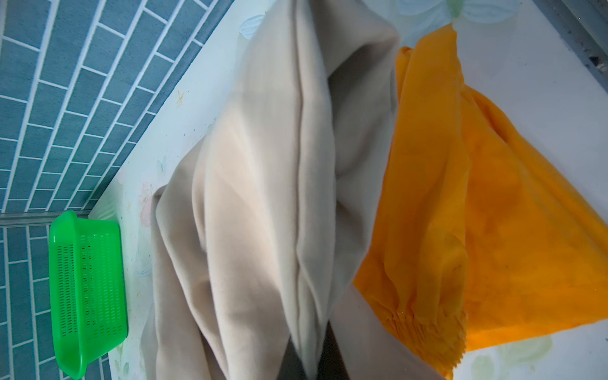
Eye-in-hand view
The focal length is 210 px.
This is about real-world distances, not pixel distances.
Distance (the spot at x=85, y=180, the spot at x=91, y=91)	35.0 centimeters
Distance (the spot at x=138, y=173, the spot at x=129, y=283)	28.0 centimeters
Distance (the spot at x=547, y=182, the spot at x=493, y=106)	7.1 centimeters
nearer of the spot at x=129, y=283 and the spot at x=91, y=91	The spot at x=91, y=91
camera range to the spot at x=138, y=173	56.3 centimeters
